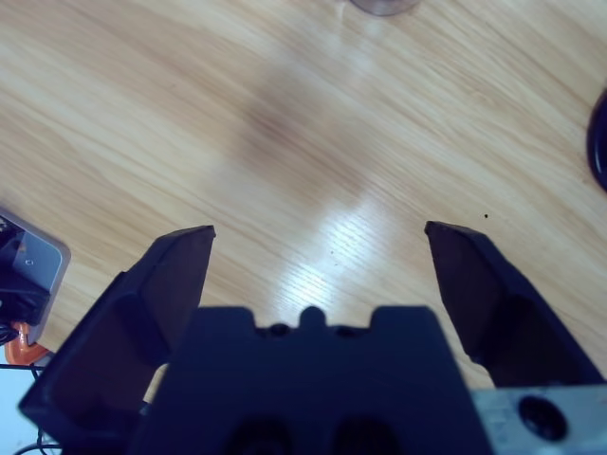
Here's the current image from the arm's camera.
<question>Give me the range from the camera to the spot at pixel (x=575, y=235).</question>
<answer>about 9.4 inches</answer>
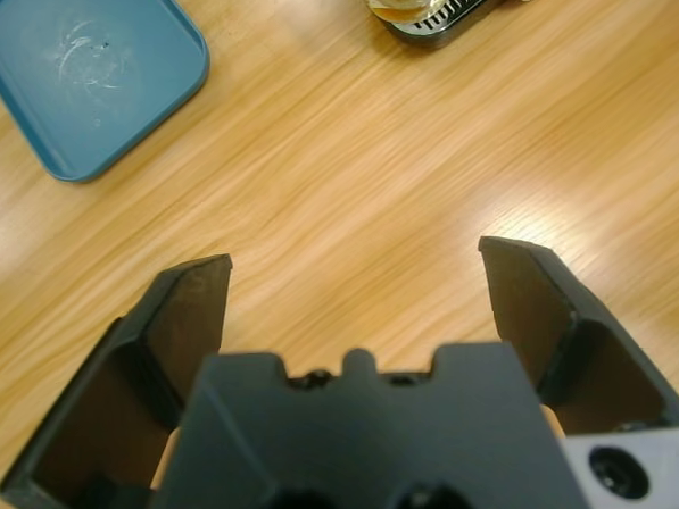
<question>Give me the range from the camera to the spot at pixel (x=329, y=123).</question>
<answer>about 10.8 inches</answer>
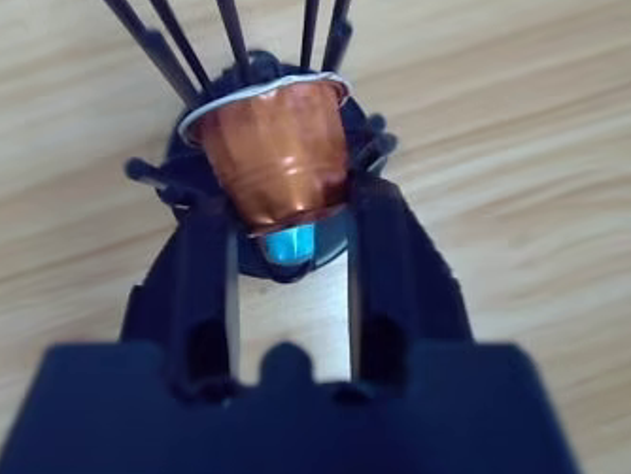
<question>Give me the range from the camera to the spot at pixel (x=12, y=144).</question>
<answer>about 11.0 inches</answer>
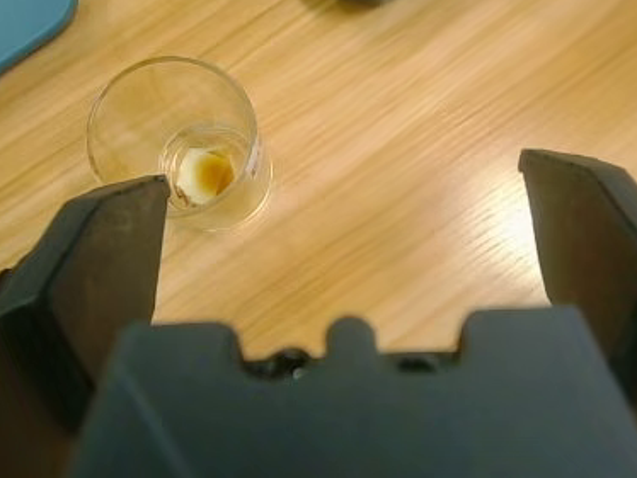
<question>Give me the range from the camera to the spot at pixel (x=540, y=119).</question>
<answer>about 11.5 inches</answer>
